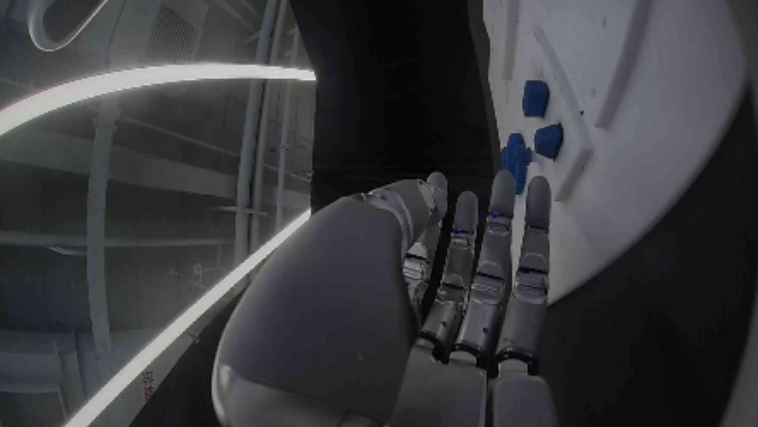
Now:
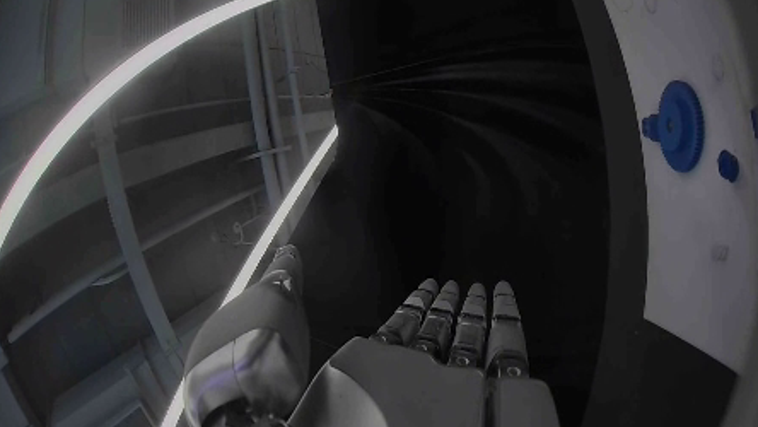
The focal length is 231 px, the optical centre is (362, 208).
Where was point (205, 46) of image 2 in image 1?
[214, 92]
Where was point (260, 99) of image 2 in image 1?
[249, 160]
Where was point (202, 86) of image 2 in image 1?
[202, 125]
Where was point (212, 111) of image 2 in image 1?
[204, 153]
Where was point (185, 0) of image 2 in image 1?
[209, 43]
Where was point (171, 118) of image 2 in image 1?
[167, 140]
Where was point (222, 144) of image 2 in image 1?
[205, 185]
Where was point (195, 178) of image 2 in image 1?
[172, 205]
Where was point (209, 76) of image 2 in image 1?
[210, 119]
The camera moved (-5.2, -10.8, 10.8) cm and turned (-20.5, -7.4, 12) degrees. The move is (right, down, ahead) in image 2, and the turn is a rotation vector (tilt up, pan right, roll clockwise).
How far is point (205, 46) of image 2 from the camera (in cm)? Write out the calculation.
Match in image 1: (214, 92)
Lens distortion: too large to triangulate
Depth by eye ≈ 171.0 cm
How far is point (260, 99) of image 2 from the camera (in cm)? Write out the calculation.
Match in image 1: (249, 160)
Lens distortion: too large to triangulate
Depth by eye ≈ 182.6 cm
